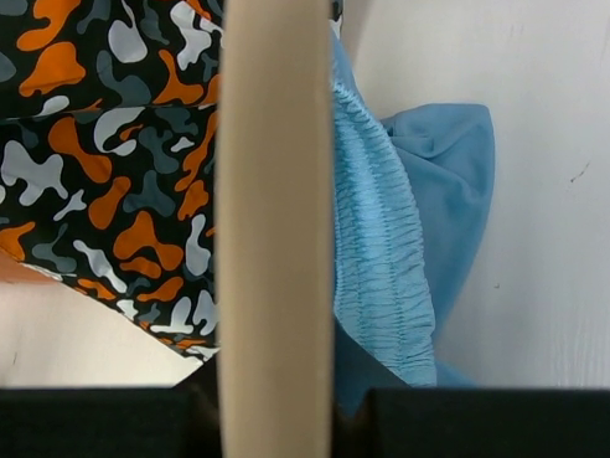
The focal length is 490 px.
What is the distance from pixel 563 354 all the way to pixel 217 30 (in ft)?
1.315

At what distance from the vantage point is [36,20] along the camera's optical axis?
26.6 cm

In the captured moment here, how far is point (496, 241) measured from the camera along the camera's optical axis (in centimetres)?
46.8

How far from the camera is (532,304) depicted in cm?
44.7

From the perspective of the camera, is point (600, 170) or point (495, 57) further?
point (495, 57)

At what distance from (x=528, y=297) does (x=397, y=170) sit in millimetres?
305

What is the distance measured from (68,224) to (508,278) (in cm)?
38.3

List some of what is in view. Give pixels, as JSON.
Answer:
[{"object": "hanger", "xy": [273, 183]}]

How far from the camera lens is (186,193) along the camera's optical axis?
1.449 feet

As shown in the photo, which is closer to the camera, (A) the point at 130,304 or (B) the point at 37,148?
(B) the point at 37,148

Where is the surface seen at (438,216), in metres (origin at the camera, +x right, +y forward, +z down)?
(0.128, 0.470, -0.012)

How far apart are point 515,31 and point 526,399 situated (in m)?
0.556

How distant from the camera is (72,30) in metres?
0.275

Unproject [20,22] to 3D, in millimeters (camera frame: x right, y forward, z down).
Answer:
(-156, 264, -113)

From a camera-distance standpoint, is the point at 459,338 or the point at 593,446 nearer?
the point at 593,446

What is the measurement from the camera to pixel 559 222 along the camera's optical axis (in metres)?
0.454

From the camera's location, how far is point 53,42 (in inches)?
10.71

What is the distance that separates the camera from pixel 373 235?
21.5 cm
